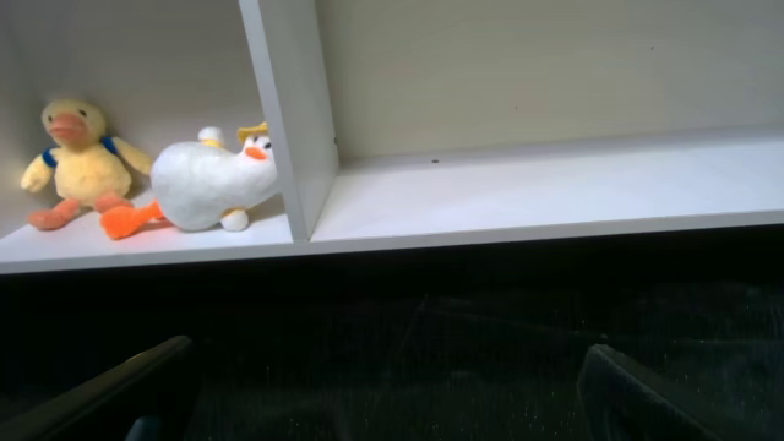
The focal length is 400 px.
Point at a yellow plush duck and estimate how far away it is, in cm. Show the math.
Position in the image: (82, 163)
Opposite edges: (71, 219), (103, 117)
Apparent span = sqrt((103 - 71)**2 + (219 - 117)**2) = 107 px
Physical span ~ 11.1 cm
Depth = focal length * physical span / apparent span = 400 * 11.1 / 107 = 41.5 cm
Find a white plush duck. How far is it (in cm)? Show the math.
Position in the image: (213, 183)
Opposite edges: (184, 142), (192, 230)
Apparent span = sqrt((192 - 184)**2 + (230 - 142)**2) = 88 px
Physical span ~ 7.6 cm
Depth = focal length * physical span / apparent span = 400 * 7.6 / 88 = 34.5 cm
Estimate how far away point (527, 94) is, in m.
0.45
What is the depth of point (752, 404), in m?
0.26
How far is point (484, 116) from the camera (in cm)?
45.9
